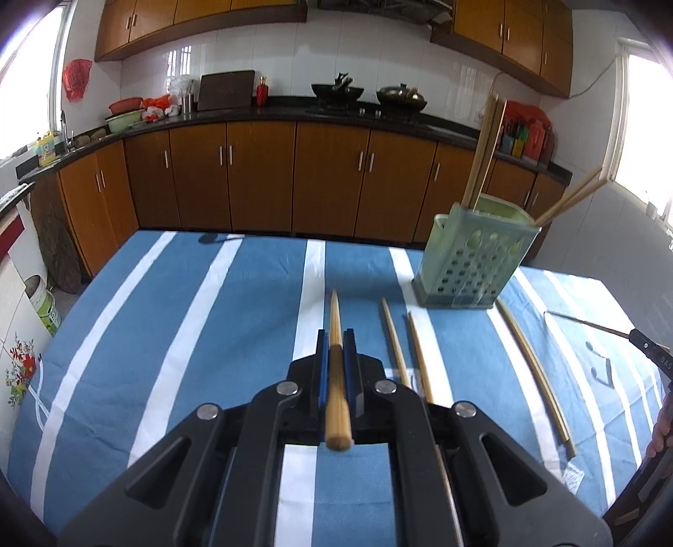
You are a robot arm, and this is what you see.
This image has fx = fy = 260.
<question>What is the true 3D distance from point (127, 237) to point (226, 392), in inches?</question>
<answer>69.4 inches</answer>
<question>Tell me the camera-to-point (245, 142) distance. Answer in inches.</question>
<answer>46.5 inches</answer>
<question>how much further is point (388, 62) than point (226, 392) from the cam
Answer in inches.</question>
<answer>44.1 inches</answer>
